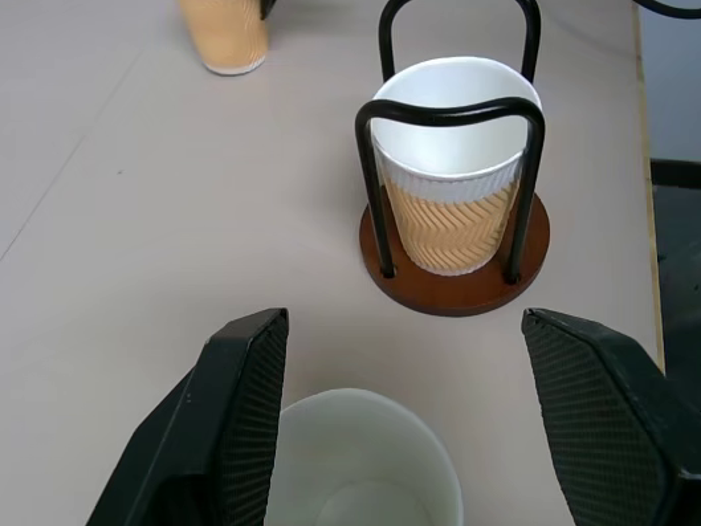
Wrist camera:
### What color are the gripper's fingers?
The gripper's fingers are black.

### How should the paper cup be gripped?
Gently, without crushing its sides.

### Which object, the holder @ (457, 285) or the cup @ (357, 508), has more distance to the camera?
The holder

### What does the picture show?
A black two-fingered gripper is above a pale bowl-like object on a light table, with a paper cup standing in a holder with a round brown base and black rails, and part of another cup farther back.

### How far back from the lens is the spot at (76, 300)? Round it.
32 cm

